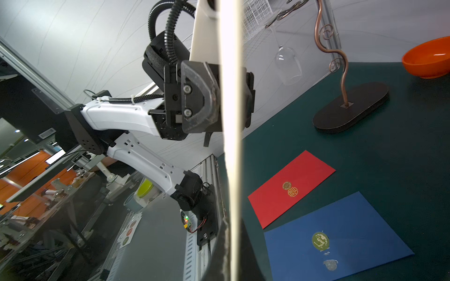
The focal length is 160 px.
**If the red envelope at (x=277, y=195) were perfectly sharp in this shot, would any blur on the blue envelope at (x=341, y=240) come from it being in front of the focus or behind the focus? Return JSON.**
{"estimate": "in front of the focus"}

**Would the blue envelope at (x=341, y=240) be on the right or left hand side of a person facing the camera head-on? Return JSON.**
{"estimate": "left"}

